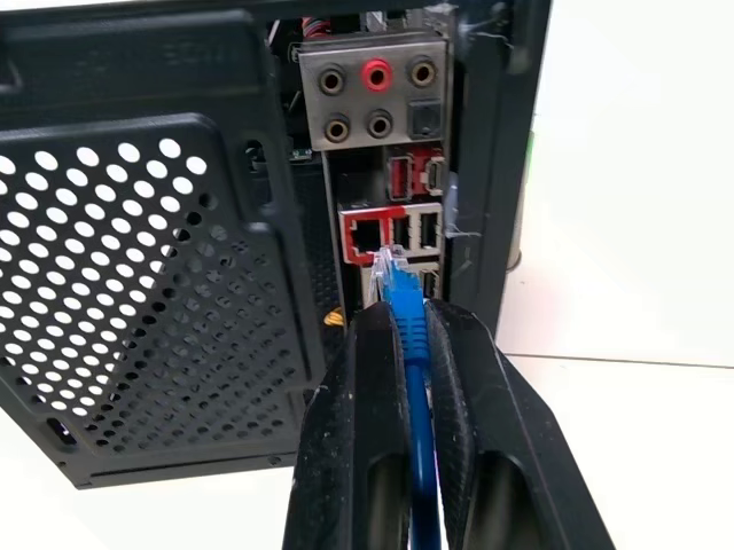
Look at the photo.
The spot at (354,266) is at a depth of 5.9 inches.
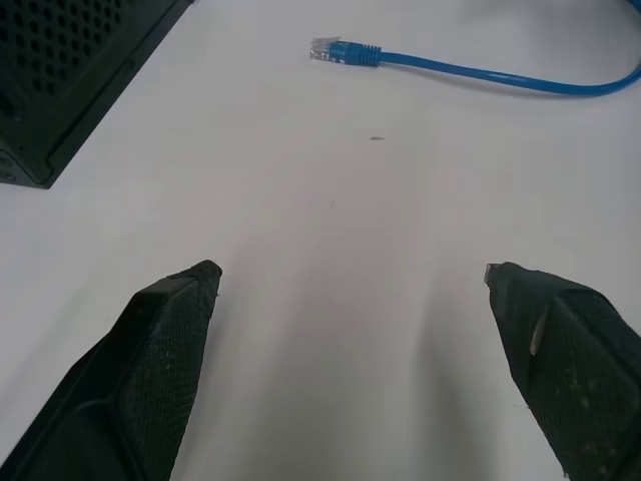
The spot at (305,452) is at a depth of 4.5 inches.
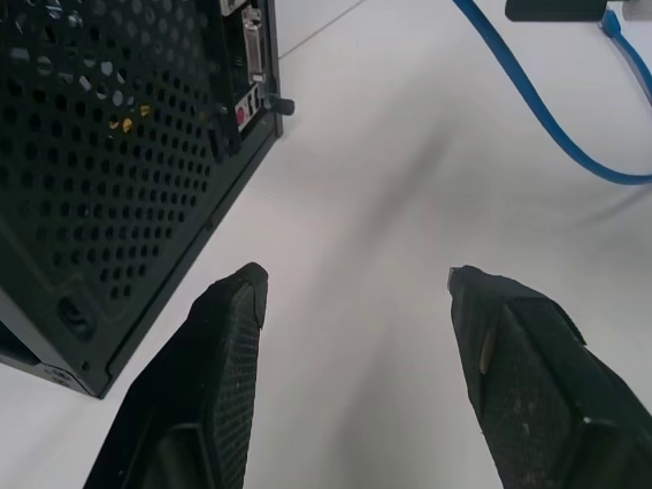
The spot at (481,407) is at a depth of 3.3 inches.
